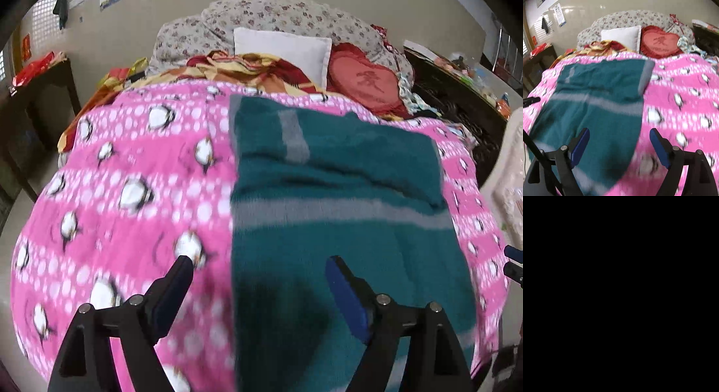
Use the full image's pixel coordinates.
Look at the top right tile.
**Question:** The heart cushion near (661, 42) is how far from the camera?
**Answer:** 60.6cm

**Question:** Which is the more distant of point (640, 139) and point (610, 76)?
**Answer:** point (610, 76)

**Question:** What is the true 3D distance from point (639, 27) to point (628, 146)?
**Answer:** 91.6cm

